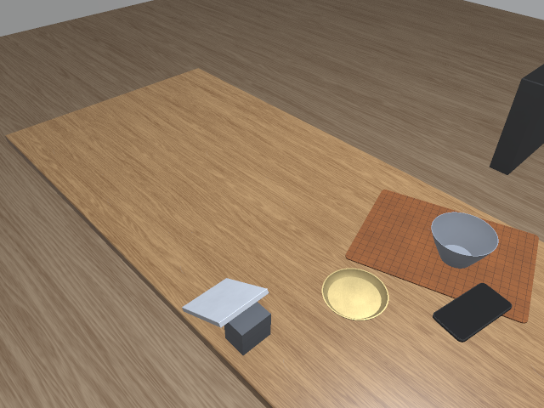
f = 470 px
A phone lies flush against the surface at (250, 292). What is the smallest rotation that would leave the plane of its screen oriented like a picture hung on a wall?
59°
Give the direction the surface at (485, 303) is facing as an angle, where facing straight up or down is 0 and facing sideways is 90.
0°
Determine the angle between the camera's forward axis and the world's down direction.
50°
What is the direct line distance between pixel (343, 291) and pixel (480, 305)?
27 centimetres
